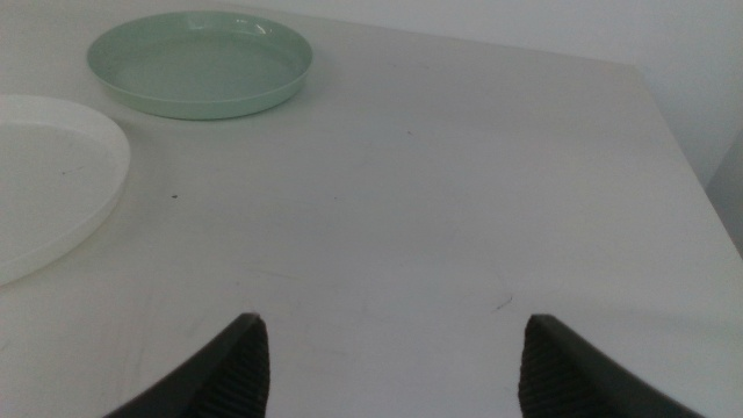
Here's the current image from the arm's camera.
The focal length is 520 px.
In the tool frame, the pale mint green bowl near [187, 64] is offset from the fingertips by 17.5 cm to the left, 2.7 cm up and 39.2 cm forward.
